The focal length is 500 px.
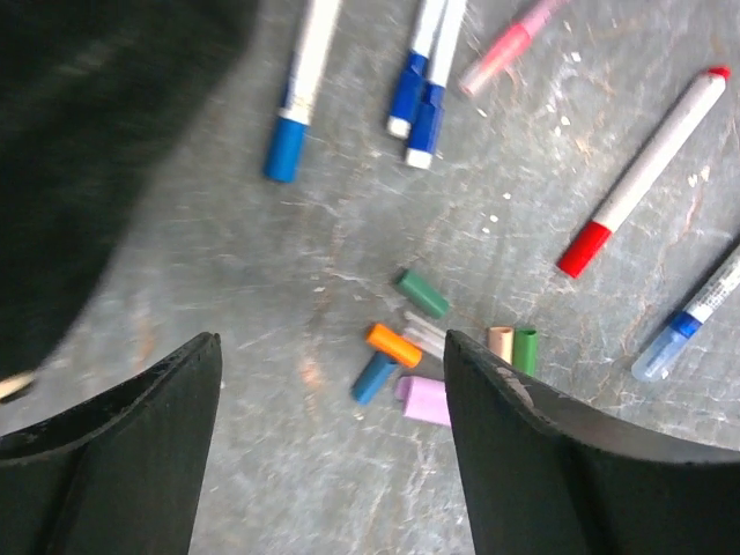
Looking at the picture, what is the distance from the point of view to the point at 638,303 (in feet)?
0.931

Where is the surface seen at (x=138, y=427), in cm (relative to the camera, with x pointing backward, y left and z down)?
(-8.4, 4.0, 2.6)

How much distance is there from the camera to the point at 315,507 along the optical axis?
30.6 cm

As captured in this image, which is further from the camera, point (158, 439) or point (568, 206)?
point (568, 206)

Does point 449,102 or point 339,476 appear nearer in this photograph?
point 449,102

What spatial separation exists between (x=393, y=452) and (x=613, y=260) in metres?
0.165

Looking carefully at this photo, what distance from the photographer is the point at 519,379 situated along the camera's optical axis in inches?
4.21

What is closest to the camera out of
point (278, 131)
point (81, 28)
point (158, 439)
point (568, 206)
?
point (158, 439)

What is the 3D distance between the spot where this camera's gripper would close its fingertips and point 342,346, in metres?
0.139

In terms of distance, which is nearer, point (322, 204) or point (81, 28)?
point (81, 28)

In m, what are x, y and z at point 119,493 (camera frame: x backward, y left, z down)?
(-0.076, 0.040, 0.034)

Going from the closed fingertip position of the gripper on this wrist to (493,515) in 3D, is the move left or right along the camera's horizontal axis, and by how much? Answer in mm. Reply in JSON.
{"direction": "right", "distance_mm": 37}

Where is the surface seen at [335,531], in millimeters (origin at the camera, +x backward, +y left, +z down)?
(-309, 22, 158)

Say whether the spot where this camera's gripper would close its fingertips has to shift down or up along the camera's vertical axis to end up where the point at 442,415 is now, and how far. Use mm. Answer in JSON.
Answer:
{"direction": "down", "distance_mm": 57}

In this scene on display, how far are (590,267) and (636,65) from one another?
10.5cm

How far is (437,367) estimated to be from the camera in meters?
0.288

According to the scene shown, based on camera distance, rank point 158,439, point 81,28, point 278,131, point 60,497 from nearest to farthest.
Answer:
point 60,497 → point 158,439 → point 81,28 → point 278,131

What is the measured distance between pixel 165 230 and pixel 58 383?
118mm

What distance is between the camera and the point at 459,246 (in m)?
0.277

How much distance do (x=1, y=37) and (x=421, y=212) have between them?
19.8 cm

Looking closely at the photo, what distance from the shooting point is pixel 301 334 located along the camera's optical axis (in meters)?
0.285

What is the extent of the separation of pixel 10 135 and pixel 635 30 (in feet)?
0.909

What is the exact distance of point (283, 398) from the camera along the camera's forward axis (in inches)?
11.50

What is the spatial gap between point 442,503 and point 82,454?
0.913 feet

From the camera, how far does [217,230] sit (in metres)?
0.273

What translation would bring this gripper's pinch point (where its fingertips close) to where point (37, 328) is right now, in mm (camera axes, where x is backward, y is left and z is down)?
(-21, 107, -1)

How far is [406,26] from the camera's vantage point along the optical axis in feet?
0.839
